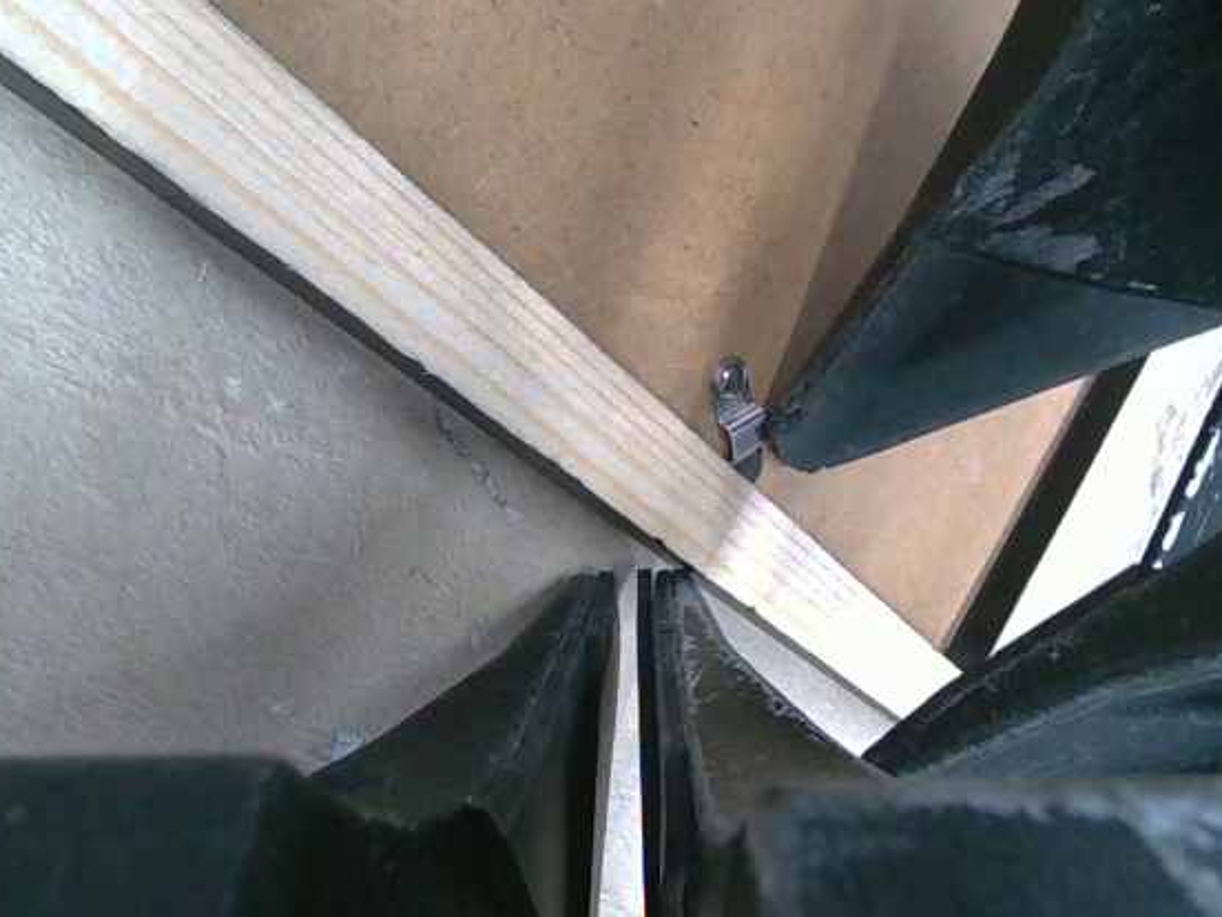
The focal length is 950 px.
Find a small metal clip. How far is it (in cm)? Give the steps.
Position in the image: (740, 413)
Endpoints: (723, 362), (759, 472)
Span in the image = √((759 - 723)² + (472 - 362)²) = 116 px
Physical span ≈ 1.9 cm
Distance from the camera = focal length × physical span / span in the image = 950 × 1.9 / 116 = 15.6 cm
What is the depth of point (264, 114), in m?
0.095
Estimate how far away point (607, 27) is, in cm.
12.1
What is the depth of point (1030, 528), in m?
0.216
